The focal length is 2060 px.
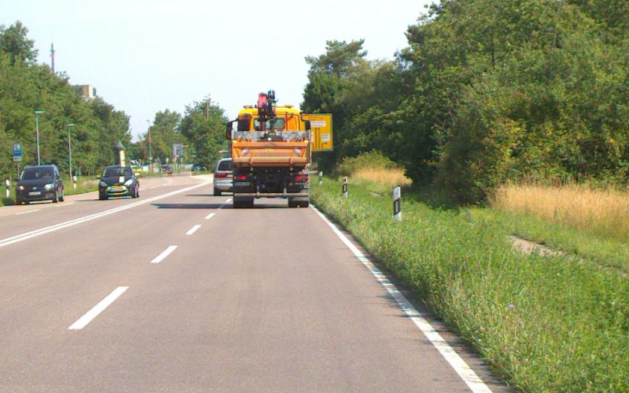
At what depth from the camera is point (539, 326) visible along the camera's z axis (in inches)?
621

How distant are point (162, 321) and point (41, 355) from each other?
3.37 metres

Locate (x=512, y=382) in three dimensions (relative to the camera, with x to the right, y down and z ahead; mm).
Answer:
(1356, 1266, 14153)

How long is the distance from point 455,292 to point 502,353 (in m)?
4.56

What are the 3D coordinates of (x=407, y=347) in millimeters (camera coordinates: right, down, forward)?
(757, 1219, 16802)

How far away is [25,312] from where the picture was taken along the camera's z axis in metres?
20.0

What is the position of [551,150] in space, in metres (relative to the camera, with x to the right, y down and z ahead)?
(6.46, -1.26, 56.31)

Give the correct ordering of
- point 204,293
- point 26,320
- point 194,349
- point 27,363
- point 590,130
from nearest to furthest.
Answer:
point 27,363 → point 194,349 → point 26,320 → point 204,293 → point 590,130

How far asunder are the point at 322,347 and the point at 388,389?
3134 millimetres

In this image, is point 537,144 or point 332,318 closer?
point 332,318

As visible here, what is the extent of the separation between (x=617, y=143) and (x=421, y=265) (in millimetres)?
31884

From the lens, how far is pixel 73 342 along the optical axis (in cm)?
1718

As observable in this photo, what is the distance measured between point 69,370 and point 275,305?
21.5ft

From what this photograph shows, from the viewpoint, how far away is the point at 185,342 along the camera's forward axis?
56.0 ft

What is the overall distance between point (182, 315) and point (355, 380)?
584cm

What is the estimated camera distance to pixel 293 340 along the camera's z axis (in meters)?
17.5

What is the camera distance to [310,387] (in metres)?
13.8

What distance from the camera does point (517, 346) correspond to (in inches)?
588

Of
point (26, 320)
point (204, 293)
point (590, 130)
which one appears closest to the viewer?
point (26, 320)

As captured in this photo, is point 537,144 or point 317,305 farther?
point 537,144

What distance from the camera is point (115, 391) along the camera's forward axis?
13529 millimetres

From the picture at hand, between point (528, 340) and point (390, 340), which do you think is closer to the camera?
point (528, 340)

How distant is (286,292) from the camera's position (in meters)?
23.3
